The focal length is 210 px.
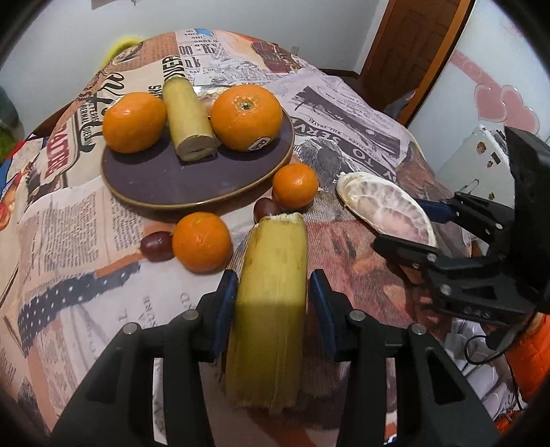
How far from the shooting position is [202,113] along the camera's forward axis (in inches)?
6.37

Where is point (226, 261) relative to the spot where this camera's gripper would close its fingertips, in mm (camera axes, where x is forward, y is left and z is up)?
(0, 31, 10)

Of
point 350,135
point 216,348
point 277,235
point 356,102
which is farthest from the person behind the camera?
point 356,102

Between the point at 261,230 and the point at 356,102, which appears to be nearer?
the point at 261,230

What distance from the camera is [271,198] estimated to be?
157 millimetres

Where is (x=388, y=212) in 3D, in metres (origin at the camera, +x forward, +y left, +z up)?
(0.152, -0.090, 0.008)

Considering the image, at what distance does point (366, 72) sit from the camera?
1650 mm

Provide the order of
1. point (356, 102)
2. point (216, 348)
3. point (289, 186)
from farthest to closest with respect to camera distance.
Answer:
1. point (356, 102)
2. point (289, 186)
3. point (216, 348)

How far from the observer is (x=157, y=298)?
11.2 centimetres

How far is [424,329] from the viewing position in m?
0.06

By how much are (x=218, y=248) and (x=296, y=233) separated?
0.04 meters

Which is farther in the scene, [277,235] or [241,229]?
[241,229]

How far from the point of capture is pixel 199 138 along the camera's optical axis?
0.15m

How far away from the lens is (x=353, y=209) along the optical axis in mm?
164

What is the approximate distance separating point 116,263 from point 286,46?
1834 millimetres

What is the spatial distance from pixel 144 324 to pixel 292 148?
177 mm

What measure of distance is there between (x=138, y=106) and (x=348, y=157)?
8.17 inches

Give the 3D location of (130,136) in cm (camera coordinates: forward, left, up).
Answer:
(13.8, 12.4, 7.3)

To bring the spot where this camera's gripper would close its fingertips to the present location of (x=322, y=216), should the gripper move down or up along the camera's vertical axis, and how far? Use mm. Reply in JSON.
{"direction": "up", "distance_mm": 39}

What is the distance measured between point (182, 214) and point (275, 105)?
0.12m

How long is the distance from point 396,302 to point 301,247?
0.270 ft

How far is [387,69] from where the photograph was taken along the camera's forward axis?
4.668 ft

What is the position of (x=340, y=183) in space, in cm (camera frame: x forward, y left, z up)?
(16.8, -5.3, 3.2)

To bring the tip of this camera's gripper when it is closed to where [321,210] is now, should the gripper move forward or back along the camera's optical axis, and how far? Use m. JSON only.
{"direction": "forward", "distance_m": 0.032}

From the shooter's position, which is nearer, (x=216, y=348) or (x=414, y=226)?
(x=216, y=348)

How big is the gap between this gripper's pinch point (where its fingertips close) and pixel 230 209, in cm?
6.0

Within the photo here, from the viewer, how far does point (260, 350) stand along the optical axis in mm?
84
